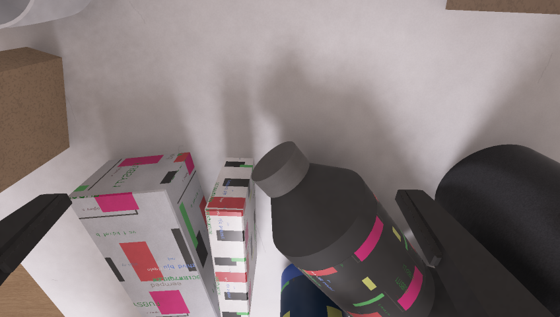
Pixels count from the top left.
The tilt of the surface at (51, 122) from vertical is 0 degrees.
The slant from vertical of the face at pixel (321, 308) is 0 degrees.
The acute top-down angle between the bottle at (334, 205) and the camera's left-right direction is 52 degrees.
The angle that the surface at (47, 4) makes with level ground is 88 degrees.
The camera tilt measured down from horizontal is 60 degrees.
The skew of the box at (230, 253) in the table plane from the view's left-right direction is 89 degrees.
